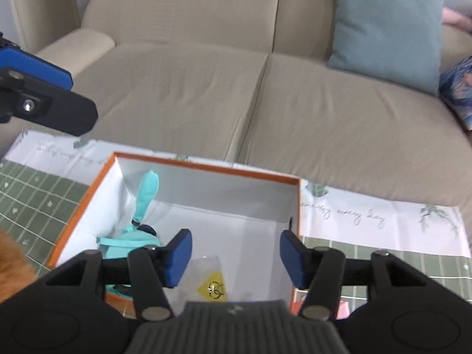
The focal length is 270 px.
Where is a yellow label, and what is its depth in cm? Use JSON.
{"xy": [213, 283], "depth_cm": 36.7}
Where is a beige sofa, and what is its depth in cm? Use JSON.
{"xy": [277, 100], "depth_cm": 68.5}
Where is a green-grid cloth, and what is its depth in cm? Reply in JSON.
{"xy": [448, 271], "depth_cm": 36.0}
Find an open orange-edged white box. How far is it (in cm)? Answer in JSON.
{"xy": [297, 202], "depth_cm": 34.8}
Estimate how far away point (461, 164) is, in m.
0.546
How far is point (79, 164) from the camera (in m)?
0.532
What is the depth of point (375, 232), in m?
0.430
